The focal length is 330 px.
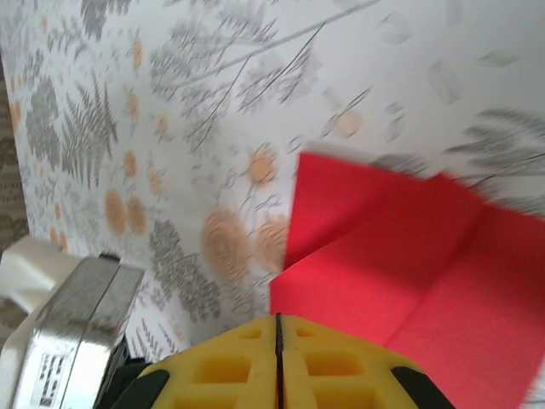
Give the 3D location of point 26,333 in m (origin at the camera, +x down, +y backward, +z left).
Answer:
(0.040, -0.102, 0.077)

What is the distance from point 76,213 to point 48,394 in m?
0.29

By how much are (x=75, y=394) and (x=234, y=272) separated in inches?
3.49

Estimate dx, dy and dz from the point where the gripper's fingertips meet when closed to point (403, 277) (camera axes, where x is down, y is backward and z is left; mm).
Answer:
(-11, -20, -43)

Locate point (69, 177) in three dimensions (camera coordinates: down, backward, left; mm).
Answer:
(-28, -354, 221)

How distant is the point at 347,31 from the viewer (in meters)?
0.12

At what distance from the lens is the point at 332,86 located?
0.410 feet

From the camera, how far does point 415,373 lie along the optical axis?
6.1cm

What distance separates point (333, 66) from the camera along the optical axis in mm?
124

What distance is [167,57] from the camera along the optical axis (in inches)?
7.77

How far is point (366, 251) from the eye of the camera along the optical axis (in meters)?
0.12

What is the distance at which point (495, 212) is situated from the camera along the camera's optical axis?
0.10m

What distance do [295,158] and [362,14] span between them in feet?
0.19

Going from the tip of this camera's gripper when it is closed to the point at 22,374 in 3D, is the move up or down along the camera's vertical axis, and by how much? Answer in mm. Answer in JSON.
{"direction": "down", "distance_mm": 18}

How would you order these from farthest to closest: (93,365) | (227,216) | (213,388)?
(227,216) → (93,365) → (213,388)

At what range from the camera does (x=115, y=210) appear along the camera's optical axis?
11.06 inches

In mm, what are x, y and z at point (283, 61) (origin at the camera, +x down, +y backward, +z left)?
(-60, -139, -4)

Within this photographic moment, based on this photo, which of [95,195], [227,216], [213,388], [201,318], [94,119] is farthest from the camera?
[95,195]

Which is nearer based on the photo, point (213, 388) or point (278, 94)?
point (213, 388)

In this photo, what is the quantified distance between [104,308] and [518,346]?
0.13 meters

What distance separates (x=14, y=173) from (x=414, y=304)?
0.69 metres

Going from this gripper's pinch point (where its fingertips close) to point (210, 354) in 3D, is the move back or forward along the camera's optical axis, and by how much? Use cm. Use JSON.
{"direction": "back", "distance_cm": 2.4}

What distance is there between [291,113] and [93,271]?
0.322 feet

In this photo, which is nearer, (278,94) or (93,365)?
(93,365)

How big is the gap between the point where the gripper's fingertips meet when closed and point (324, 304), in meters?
0.05

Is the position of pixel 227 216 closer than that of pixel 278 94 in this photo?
No

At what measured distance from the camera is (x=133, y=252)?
0.880 ft
